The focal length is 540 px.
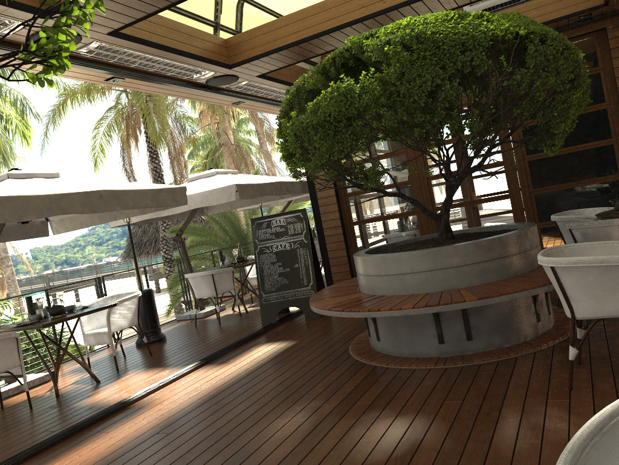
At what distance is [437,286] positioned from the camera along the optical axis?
161 inches

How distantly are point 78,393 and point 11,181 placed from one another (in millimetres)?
2125

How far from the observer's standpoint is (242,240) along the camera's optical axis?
49.7ft

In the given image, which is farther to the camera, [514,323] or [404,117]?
[514,323]

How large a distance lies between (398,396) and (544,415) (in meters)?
0.94

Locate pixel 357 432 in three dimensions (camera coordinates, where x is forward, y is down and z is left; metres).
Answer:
(3.07, 1.20, -0.28)

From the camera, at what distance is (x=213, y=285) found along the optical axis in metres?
7.68

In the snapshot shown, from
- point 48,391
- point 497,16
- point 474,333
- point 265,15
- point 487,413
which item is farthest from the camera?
point 265,15

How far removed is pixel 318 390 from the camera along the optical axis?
12.9 ft

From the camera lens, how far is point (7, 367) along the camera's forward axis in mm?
4829

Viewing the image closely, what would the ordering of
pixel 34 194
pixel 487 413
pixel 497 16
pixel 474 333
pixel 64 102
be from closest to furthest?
pixel 487 413, pixel 497 16, pixel 474 333, pixel 34 194, pixel 64 102

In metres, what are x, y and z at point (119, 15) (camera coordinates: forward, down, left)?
(3.94, -1.52, 1.39)

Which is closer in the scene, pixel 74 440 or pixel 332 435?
pixel 332 435

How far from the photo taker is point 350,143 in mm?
3662

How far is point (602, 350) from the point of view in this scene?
3656mm

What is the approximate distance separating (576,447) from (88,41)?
14.6 feet

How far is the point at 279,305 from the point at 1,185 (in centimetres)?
345

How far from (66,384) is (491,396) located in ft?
14.8

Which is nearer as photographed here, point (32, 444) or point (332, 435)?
point (332, 435)

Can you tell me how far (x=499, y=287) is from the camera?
3.78m

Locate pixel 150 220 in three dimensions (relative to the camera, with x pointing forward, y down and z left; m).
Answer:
(8.87, -0.04, 2.63)

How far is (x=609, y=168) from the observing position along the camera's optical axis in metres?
6.68

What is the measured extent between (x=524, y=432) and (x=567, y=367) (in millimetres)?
974
